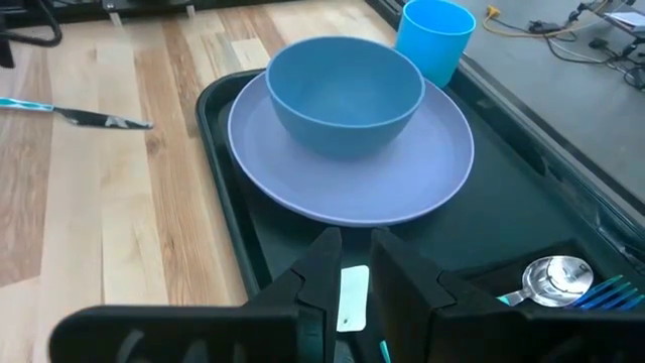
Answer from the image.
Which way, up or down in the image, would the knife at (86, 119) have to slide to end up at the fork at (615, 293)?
Down

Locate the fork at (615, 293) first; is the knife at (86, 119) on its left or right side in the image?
Left

